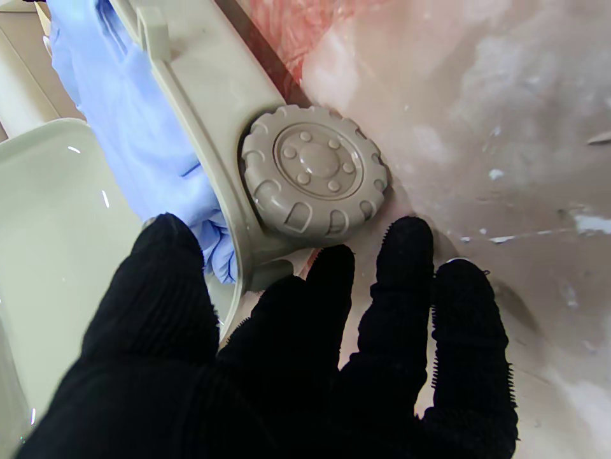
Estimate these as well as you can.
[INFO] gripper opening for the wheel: 2.2 inches
